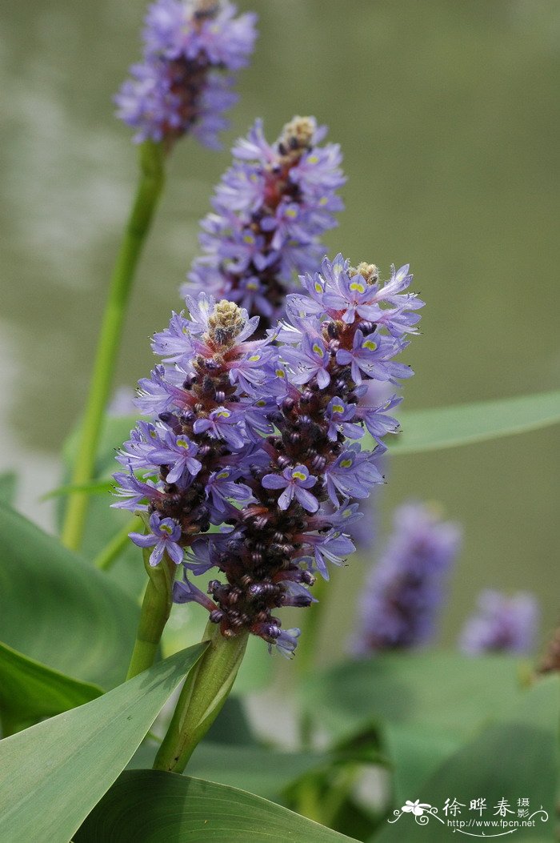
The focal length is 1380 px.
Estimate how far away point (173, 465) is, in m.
0.369
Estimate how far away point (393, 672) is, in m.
0.641
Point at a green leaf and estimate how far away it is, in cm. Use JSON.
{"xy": [414, 692], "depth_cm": 62.6}
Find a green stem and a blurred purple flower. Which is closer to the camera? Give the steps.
Green stem: pixel (113, 333), depth ≈ 51.7 cm
Blurred purple flower: pixel (408, 583), depth ≈ 68.3 cm
Depths: 51.7 < 68.3
Closer: green stem
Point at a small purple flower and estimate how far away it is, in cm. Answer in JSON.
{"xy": [501, 624], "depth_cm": 72.0}
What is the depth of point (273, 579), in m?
0.373
